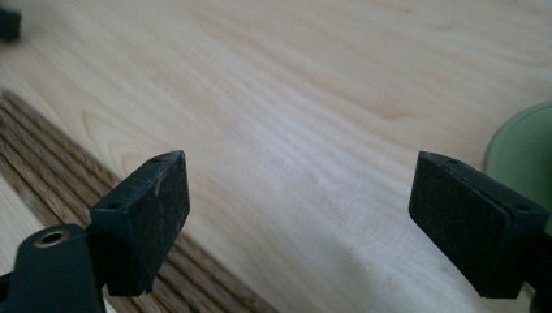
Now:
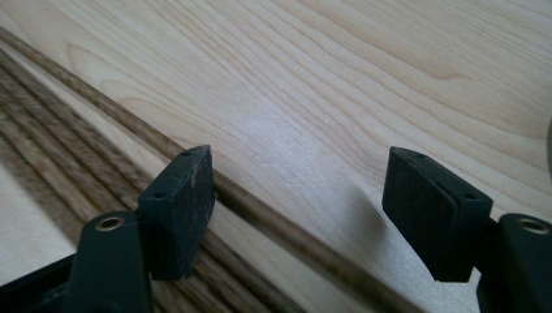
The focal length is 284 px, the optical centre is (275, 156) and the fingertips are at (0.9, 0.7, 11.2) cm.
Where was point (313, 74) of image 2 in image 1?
[280, 123]
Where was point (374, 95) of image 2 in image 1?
[332, 139]
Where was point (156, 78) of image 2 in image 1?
[152, 136]
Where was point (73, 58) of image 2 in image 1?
[87, 124]
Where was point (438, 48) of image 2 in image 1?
[389, 91]
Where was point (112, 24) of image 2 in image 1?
[118, 92]
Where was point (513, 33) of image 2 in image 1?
[457, 71]
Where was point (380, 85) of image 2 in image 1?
[337, 129]
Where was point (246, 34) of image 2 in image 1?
[225, 93]
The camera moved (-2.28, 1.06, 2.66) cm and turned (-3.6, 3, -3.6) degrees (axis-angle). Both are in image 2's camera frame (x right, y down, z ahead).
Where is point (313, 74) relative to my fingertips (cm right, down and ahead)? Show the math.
In image 1: (280, 123)
Lens distortion: small
Corrected for the turn = (280, 123) rotated by (3.6, -3, 3.6) degrees = (268, 105)
Disparity in x = 268 - 313 = -45 px
Pixels from centre = 268 - 275 = -7 px
Depth = (focal length × move right - pixels from centre × move ahead) / disparity = (284 × (-2.28) - (-7) × 2.66) / (-45) = (-647.52 - (-18.62)) / (-45) = -628.9 / (-45) = 14.0 cm
Right of the camera = (x - centre x) × depth / focal length = (313 - 275) × 14.0 / 284 = 1.9 cm
Down from the camera = (y - centre y) × depth / focal length = (74 - 156) × 14.0 / 284 = -4.0 cm
Offset = (right, down, depth) - fingertips = (1.9, -4.0, 14.0) - (0.9, 0.7, 11.2) = (1.0, -4.7, 2.8) cm
Is that point where the fingertips would close? no
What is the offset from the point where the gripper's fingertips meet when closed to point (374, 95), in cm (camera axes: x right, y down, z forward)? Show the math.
In image 1: (332, 139)
Lens distortion: small
Corrected for the turn = (332, 139) rotated by (3.6, -3, 3.6) degrees = (318, 124)
Disparity in x = 318 - 374 = -56 px
Pixels from centre = 318 - 275 = 43 px
Depth = (focal length × move right - pixels from centre × move ahead) / disparity = (284 × (-2.28) - 43 × 2.66) / (-56) = (-647.52 - 114.38) / (-56) = -761.9 / (-56) = 13.6 cm
Right of the camera = (x - centre x) × depth / focal length = (374 - 275) × 13.6 / 284 = 4.7 cm
Down from the camera = (y - centre y) × depth / focal length = (95 - 156) × 13.6 / 284 = -2.9 cm
Offset = (right, down, depth) - fingertips = (4.7, -2.9, 13.6) - (0.9, 0.7, 11.2) = (3.8, -3.6, 2.4) cm
Is that point where the fingertips would close? no
